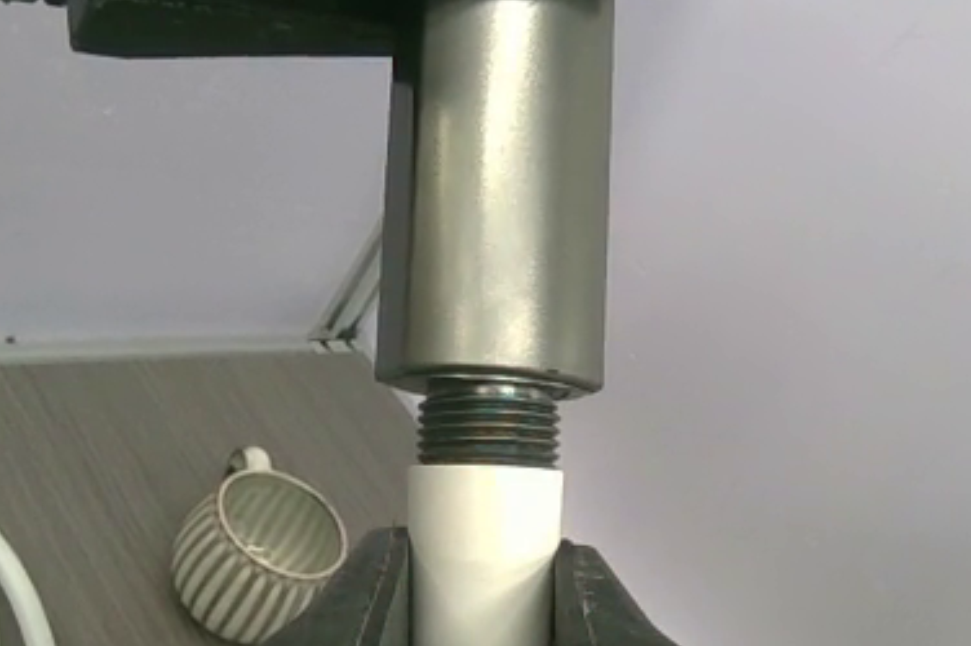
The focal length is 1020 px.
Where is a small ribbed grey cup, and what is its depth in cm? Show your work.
Location: (256, 549)
Endpoints: (199, 623), (307, 484)
Size in pixels = √((307 − 199)² + (623 − 484)²) = 176 px
Actual size ≈ 10.9 cm
Depth = focal length × actual size ÷ size in pixels = 1020 × 10.9 ÷ 176 = 63.2 cm
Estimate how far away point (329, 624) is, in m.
0.11
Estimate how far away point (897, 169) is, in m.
0.67
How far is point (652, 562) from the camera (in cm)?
82.3
